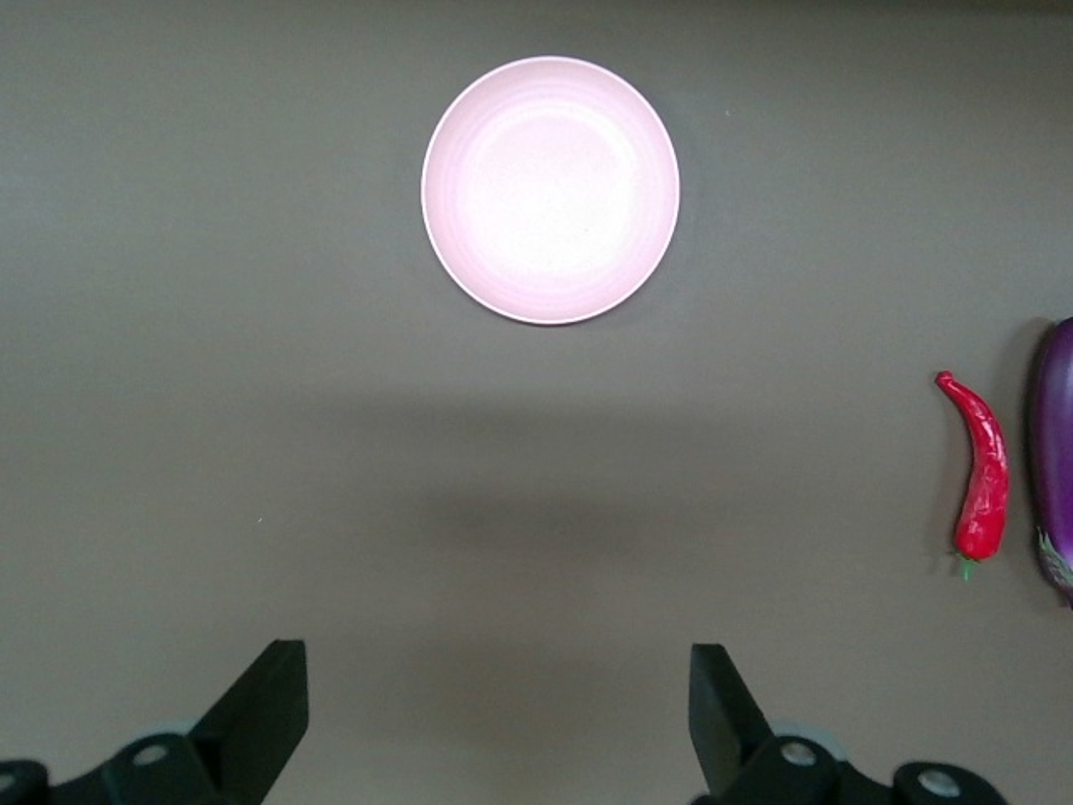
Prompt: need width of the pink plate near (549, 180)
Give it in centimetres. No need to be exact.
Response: 20 cm

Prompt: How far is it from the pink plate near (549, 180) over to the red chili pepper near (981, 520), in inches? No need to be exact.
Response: 18 in

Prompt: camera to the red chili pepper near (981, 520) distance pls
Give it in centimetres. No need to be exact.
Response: 54 cm

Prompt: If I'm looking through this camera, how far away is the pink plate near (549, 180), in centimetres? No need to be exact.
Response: 51 cm

